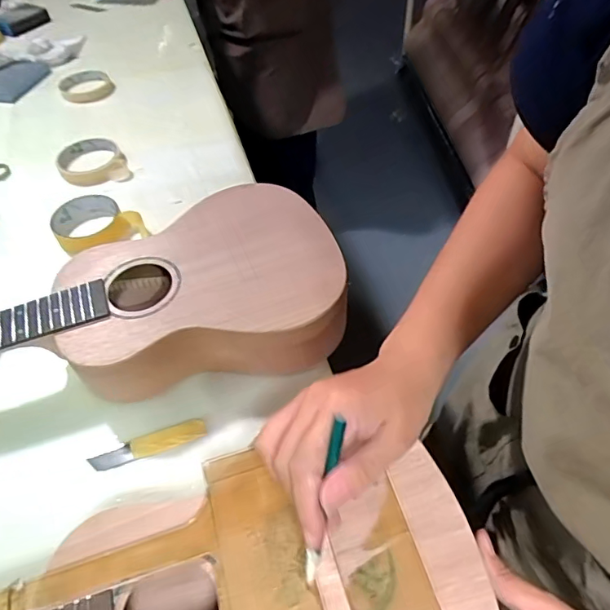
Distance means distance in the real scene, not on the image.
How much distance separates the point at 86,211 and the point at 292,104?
702mm

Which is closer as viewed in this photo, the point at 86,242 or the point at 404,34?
the point at 86,242

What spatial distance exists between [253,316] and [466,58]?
1460 mm

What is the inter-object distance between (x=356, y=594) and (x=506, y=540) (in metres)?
0.216

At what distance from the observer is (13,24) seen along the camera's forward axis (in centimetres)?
94.5

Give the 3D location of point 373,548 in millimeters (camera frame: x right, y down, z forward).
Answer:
(43, 151, 308)

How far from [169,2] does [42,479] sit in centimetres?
96.9

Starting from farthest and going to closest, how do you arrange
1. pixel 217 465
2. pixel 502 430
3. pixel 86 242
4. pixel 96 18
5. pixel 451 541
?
pixel 96 18 → pixel 86 242 → pixel 502 430 → pixel 217 465 → pixel 451 541

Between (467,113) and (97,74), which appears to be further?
(467,113)

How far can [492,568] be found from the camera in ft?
0.984

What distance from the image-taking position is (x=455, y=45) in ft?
5.204

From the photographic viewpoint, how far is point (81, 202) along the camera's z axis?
622 mm

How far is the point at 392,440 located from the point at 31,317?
0.337 metres

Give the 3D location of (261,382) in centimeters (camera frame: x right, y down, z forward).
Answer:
(-4.1, 7.4, 47.0)

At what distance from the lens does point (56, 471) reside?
0.429 m

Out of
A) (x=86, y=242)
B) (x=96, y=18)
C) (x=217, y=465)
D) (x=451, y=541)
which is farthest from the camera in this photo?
(x=96, y=18)

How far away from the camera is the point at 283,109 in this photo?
1186 mm

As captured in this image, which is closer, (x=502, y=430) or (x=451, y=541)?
(x=451, y=541)

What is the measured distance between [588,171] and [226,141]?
0.612 meters

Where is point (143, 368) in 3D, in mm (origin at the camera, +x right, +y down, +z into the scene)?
(-140, 55, 433)

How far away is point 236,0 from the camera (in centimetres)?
104.5

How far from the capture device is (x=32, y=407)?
46.1 cm

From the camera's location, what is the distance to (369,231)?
167.8 cm
